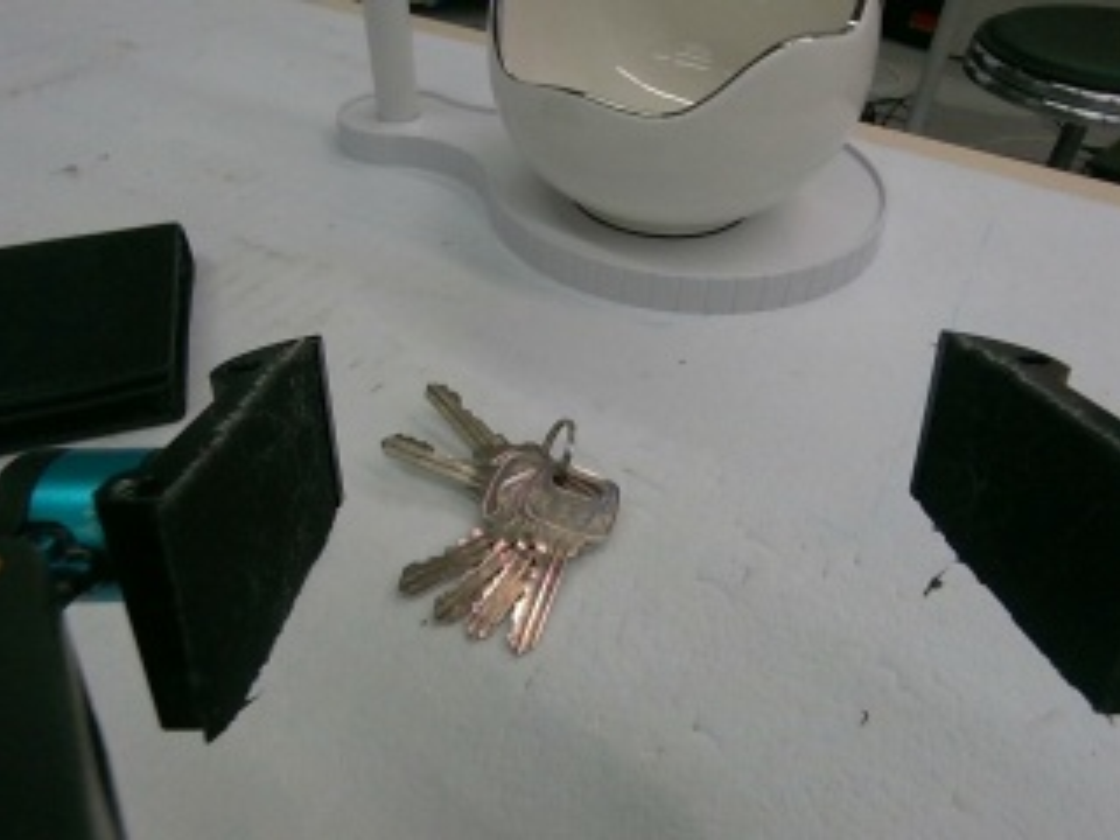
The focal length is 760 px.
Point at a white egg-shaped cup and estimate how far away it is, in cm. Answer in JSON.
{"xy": [673, 148], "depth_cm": 23.5}
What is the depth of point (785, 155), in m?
0.24
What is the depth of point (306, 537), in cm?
9.8
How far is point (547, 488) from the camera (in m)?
0.20
